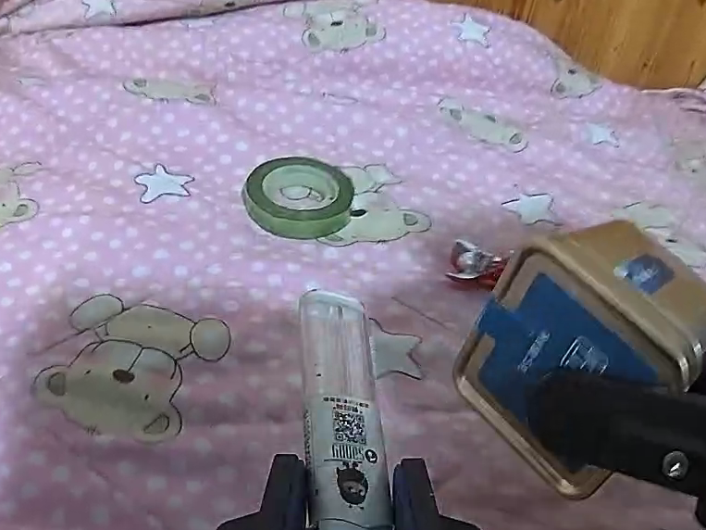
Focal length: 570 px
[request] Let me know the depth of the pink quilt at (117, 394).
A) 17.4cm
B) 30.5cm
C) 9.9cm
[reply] A
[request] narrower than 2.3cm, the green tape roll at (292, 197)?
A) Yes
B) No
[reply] B
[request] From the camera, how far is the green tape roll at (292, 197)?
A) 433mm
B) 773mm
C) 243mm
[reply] C
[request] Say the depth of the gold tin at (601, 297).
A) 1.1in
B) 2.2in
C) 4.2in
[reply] C
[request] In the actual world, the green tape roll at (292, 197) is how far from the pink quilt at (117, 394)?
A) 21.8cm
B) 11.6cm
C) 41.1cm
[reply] B
